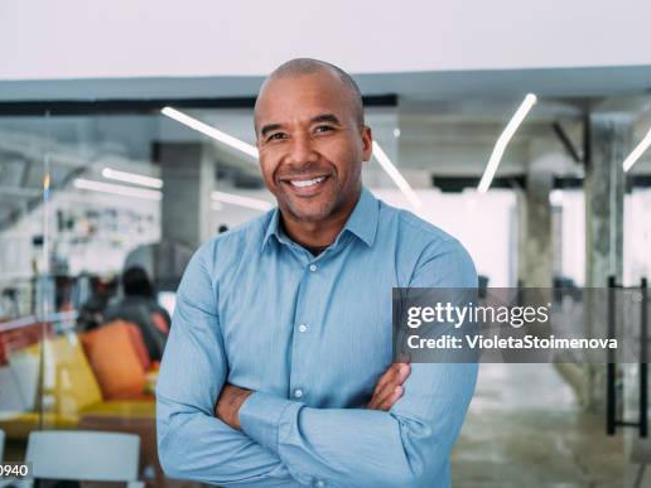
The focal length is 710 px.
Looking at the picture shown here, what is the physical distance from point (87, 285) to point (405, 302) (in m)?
4.03

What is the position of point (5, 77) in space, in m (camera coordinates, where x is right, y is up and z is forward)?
(-1.37, 0.71, 3.05)

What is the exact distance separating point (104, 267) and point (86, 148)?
3.09ft

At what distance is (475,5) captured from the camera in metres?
2.78

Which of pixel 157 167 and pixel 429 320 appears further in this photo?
pixel 157 167

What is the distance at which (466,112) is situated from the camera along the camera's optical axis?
353 centimetres

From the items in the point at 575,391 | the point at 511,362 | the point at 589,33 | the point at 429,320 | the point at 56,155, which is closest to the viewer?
the point at 429,320

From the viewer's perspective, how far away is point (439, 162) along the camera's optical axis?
3.61 metres

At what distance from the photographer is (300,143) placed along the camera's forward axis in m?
1.57

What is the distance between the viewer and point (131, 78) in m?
3.02

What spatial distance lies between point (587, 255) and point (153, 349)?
2.75 m

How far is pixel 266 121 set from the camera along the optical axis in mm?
1590

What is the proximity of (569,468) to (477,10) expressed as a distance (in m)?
3.55

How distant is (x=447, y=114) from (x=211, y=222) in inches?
56.6

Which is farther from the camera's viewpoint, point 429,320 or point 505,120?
point 505,120

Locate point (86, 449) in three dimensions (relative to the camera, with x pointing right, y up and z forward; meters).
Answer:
(-1.05, -0.91, 3.13)

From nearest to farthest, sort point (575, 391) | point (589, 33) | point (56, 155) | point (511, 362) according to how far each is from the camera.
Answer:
point (589, 33)
point (511, 362)
point (575, 391)
point (56, 155)

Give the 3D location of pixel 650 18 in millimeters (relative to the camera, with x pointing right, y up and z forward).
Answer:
(1238, 861, 2715)

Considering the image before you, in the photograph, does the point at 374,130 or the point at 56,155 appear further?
the point at 56,155

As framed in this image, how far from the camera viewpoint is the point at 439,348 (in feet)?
5.21

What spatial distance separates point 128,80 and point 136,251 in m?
1.98

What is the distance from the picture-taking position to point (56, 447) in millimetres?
3212

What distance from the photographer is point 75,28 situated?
2.98 meters
